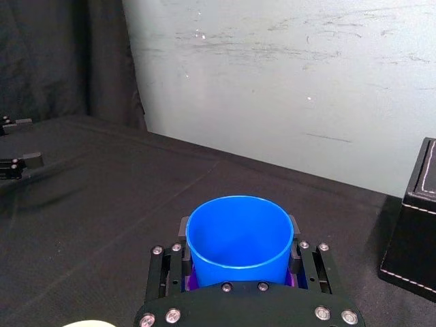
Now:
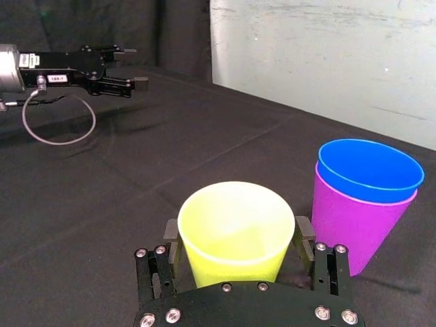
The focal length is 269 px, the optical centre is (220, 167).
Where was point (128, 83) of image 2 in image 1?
[14, 164]
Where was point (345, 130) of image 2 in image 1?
[268, 173]
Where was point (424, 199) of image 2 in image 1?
[340, 251]
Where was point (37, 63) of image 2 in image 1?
out of view
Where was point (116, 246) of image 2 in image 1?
out of view
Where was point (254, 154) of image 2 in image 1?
[171, 219]
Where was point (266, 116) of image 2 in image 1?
[191, 165]
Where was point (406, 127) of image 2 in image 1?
[337, 150]
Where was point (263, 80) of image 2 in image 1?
[200, 115]
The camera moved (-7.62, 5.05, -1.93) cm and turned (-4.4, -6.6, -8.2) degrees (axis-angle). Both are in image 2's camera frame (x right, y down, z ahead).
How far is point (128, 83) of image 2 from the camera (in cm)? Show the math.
Match in image 1: (14, 164)
Lens distortion: small
With the camera's turn undone = (14, 164) rotated by (4.4, 6.6, 8.2) degrees = (62, 119)
Disparity in x = 62 - 128 = -66 px
Pixels from centre = 62 - 220 = -158 px
Depth = (focal length * move right - pixels from centre * move ahead) / disparity = (269 * (-7.62) - (-158) * (-1.93)) / (-66) = (-2049.78 - 304.94) / (-66) = -2354.72 / (-66) = 35.7 cm
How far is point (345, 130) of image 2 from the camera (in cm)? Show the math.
Match in image 1: (268, 173)
Lens distortion: small
With the camera's turn undone = (268, 173) rotated by (4.4, 6.6, 8.2) degrees = (301, 161)
Disparity in x = 301 - 345 = -44 px
Pixels from centre = 301 - 220 = 81 px
Depth = (focal length * move right - pixels from centre * move ahead) / disparity = (269 * (-7.62) - 81 * (-1.93)) / (-44) = (-2049.78 - (-156.33)) / (-44) = -1893.45 / (-44) = 43.0 cm
